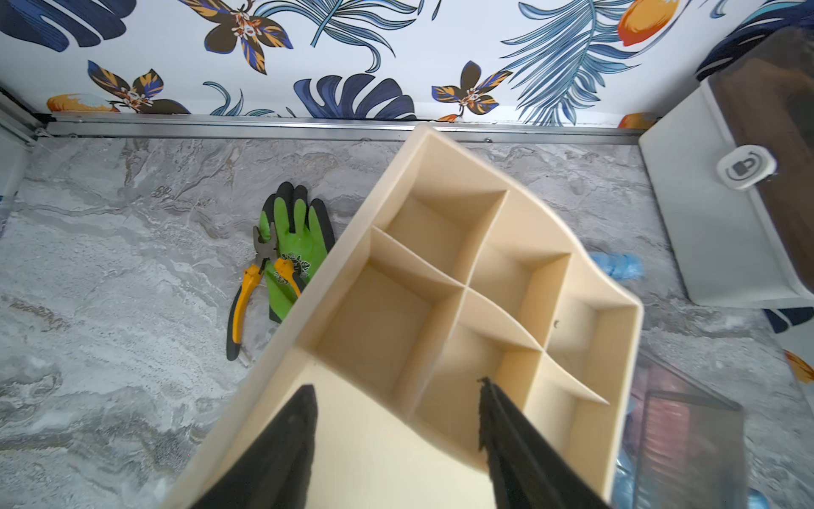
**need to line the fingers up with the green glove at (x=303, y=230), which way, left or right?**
left

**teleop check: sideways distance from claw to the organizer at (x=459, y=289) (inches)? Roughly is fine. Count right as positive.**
1

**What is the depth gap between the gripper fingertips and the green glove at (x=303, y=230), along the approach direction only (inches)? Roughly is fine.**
11

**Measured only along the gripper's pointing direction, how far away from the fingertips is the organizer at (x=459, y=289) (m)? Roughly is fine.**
0.04

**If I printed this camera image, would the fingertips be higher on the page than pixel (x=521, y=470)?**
yes

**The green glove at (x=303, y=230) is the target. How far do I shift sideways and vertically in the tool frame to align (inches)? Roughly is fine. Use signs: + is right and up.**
[-5, -3]

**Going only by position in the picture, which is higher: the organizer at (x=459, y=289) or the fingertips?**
the organizer at (x=459, y=289)

